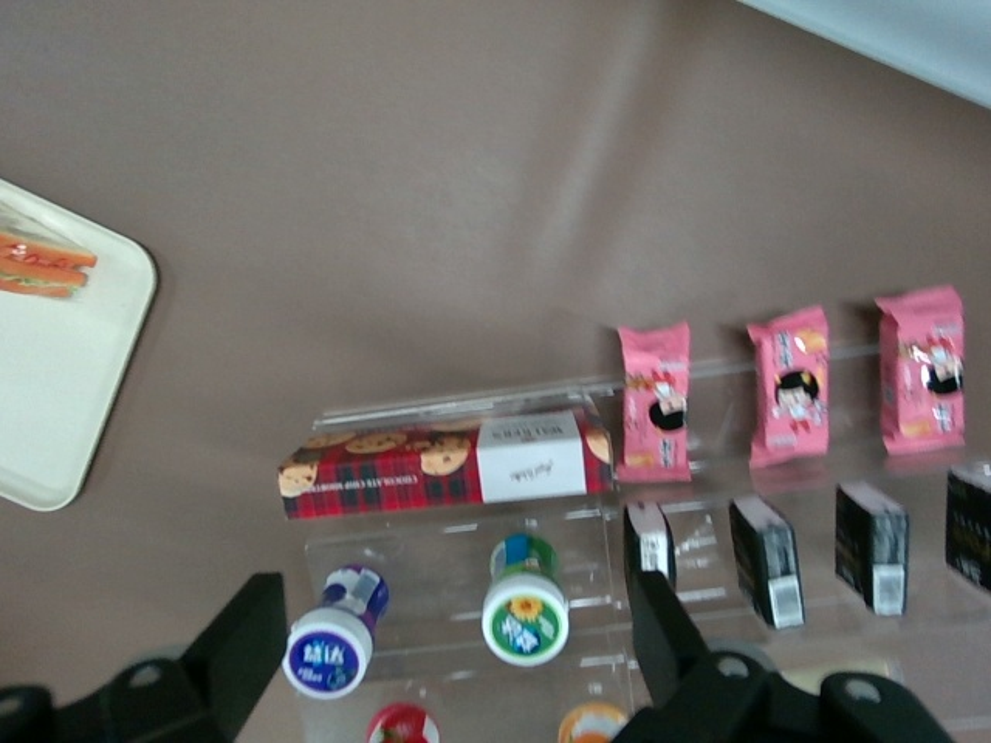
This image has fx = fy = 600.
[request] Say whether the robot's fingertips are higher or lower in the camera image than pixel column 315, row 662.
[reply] higher
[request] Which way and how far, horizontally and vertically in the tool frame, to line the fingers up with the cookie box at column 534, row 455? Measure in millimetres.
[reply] right 31 millimetres, down 39 millimetres
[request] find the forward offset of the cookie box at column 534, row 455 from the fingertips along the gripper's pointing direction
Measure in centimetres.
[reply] 26.0 centimetres
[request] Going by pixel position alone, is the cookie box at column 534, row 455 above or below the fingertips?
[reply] above
